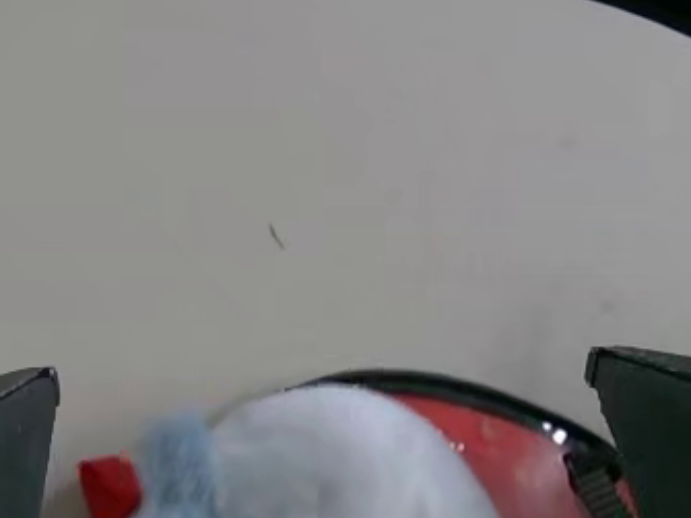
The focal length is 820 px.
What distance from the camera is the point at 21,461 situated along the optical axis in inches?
3.37

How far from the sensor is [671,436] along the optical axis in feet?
0.30

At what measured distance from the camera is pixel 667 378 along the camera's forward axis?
92mm

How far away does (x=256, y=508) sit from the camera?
148mm

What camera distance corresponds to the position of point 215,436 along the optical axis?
0.534 ft

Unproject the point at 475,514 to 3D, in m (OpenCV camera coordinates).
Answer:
(0.025, 0.050, 0.159)

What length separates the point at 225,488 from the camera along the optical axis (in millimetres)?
152

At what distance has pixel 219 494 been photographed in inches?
5.93

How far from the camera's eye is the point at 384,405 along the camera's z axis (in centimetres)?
17.0

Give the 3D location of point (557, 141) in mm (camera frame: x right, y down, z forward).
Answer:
(105, -58, 424)

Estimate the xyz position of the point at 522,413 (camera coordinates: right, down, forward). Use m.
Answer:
(0.053, 0.047, 0.251)

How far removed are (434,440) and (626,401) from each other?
7.1 centimetres

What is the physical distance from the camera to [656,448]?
0.09 metres
